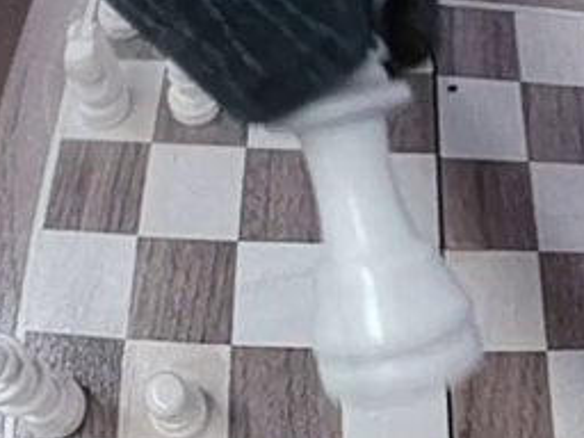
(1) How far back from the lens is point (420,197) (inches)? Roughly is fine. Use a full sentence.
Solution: Looking through the camera, point (420,197) is about 9 inches away.
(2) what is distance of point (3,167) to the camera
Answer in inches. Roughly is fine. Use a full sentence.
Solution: From where the picture was taken, point (3,167) is about 9 inches away.
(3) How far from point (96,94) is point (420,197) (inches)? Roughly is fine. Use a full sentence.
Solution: In the real scene, point (420,197) and point (96,94) are separated by 4 inches, point to point.
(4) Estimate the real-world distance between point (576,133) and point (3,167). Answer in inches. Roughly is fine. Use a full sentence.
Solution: Measured point to point, point (576,133) and point (3,167) are 7 inches apart.
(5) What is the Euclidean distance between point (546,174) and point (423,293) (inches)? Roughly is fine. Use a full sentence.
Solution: The vector from point (546,174) to point (423,293) has a length of 7 inches.
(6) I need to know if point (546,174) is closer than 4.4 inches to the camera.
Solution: Nope
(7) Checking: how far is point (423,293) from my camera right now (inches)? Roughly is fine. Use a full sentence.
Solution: The camera sees point (423,293) at a depth of 3 inches.
